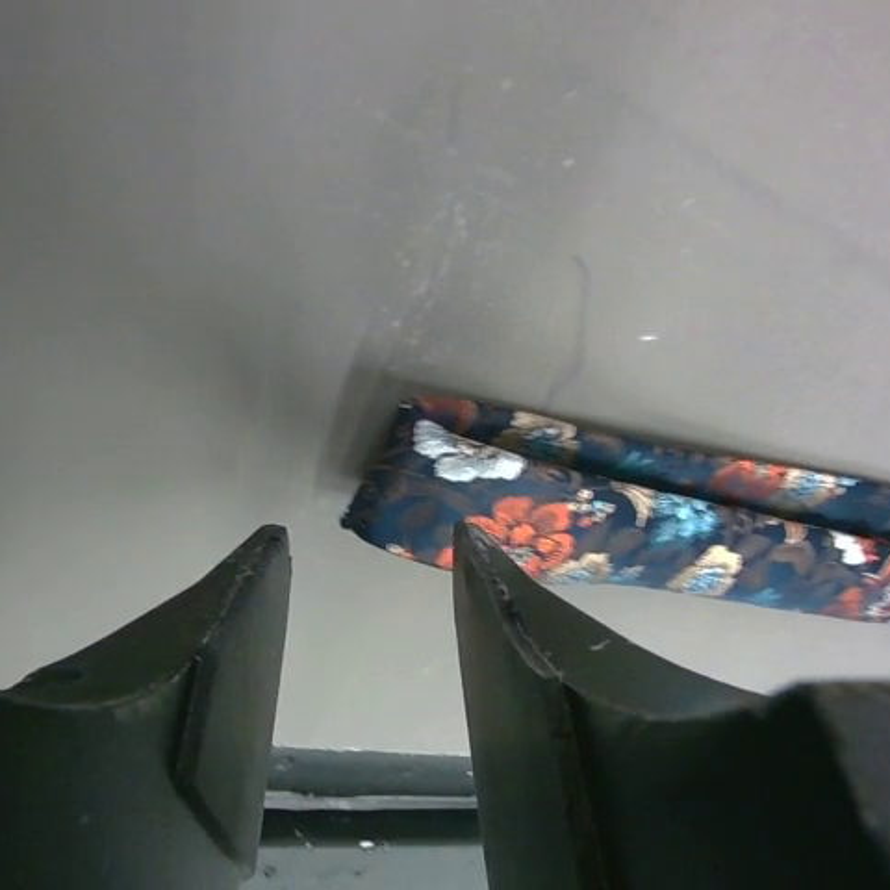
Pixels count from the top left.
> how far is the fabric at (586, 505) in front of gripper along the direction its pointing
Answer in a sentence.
The remaining forward travel before the fingers are even with the fabric at (586, 505) is 19 mm.
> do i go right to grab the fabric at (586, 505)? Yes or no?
yes
